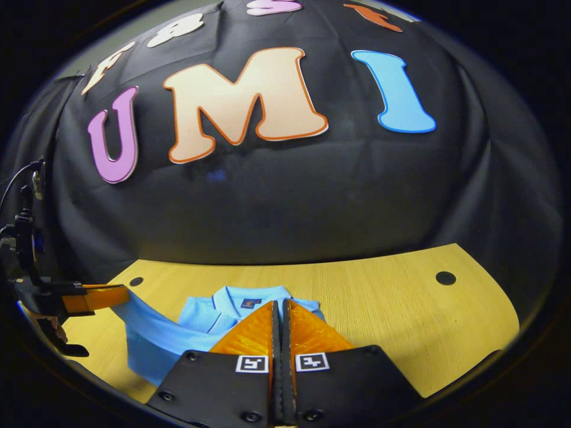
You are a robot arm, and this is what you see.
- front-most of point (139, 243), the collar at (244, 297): The collar at (244, 297).
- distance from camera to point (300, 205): 16.1 inches.
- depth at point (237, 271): 18.4 inches.
